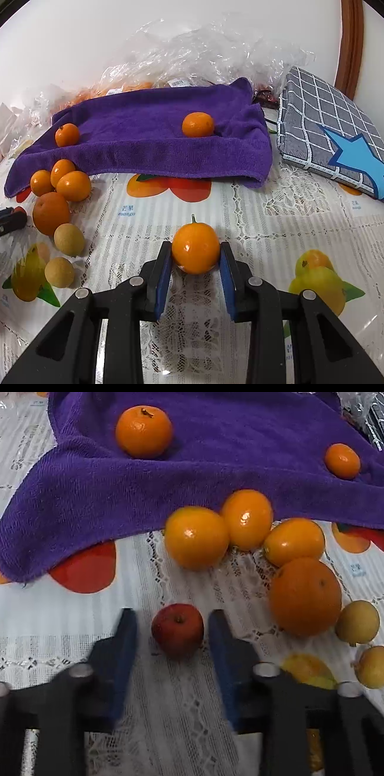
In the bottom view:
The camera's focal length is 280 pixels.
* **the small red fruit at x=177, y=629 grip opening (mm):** 22
